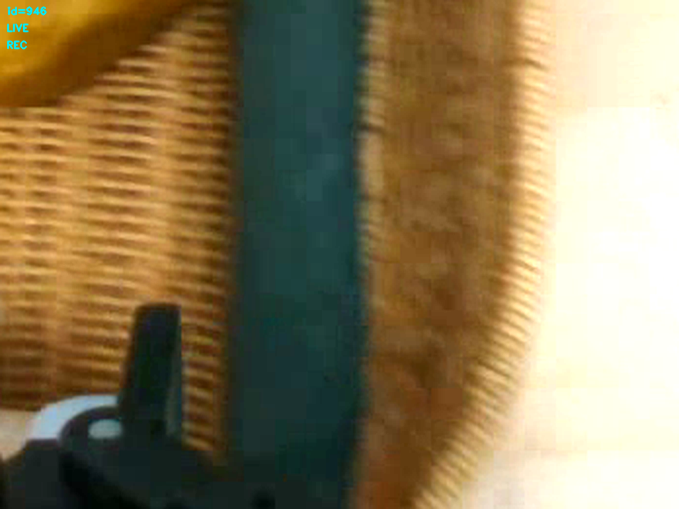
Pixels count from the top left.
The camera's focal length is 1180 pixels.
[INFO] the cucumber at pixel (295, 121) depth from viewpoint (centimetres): 30
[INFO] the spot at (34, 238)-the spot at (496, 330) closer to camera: spot at (496, 330)
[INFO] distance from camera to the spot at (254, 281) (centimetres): 29
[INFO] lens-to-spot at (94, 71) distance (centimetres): 35
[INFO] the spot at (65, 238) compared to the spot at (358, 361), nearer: spot at (358, 361)
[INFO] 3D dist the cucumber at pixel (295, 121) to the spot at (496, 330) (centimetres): 8
